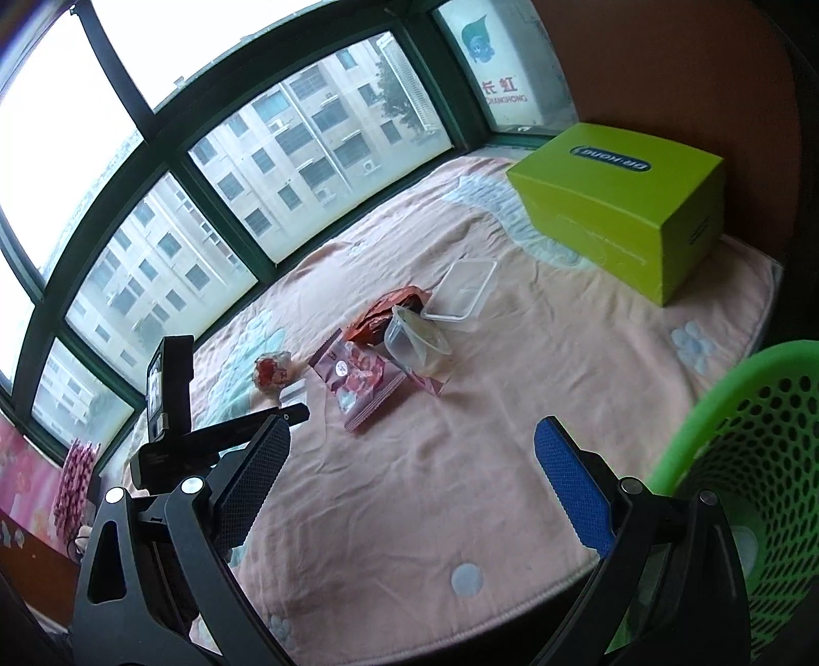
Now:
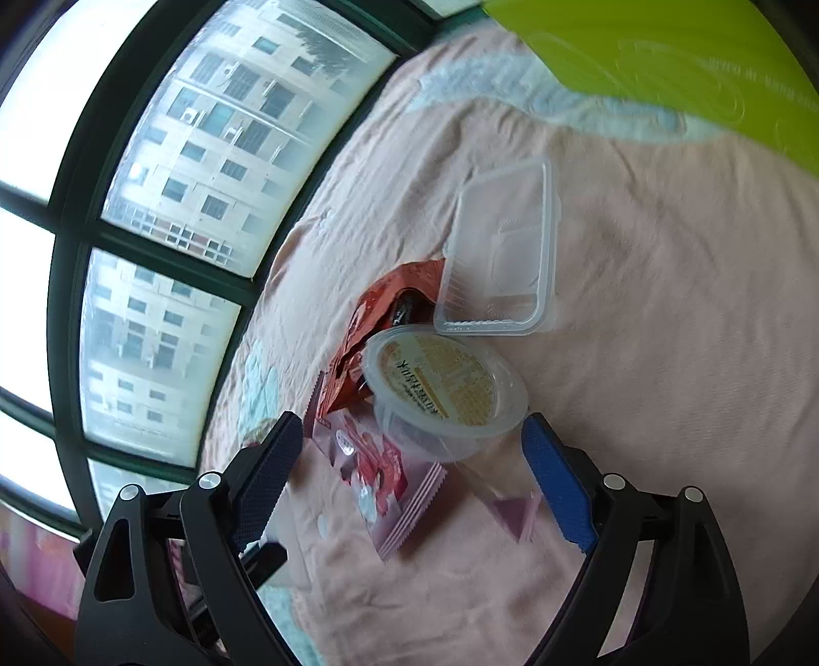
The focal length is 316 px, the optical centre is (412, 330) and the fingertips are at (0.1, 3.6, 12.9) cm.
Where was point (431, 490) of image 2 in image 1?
[393, 387]
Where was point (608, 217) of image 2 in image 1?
[515, 294]
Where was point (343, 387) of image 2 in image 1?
[362, 331]
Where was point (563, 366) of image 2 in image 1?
[472, 345]
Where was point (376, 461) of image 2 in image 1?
[363, 374]
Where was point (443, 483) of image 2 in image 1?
[401, 383]
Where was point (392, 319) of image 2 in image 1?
[403, 305]
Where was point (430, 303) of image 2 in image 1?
[422, 305]
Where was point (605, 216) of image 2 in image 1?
[513, 293]
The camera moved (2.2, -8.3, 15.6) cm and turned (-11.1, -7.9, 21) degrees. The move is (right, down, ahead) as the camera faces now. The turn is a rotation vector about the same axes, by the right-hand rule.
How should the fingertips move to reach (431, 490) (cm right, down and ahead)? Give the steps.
Match in image 1: (393, 387)
Lens distortion: too large to triangulate
Depth ~ 13.2 cm
Right of the camera ~ 0.9 cm
Down from the camera ~ 7.3 cm
From the fingertips = (right, down, depth) - fingertips = (0.9, 7.3, 13.2) - (0.1, 3.6, 12.9) = (0.8, 3.7, 0.3) cm
Is that point where the fingertips would close? no
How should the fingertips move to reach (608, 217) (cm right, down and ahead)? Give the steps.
Match in image 1: (515, 294)
Lens distortion: too large to triangulate
Depth ~ 11.8 cm
Right of the camera ~ 9.1 cm
Down from the camera ~ -5.2 cm
From the fingertips = (right, down, depth) - fingertips = (9.1, -5.2, 11.8) - (0.1, 3.6, 12.9) = (9.0, -8.8, -1.1) cm
Is that point where the fingertips would close? no
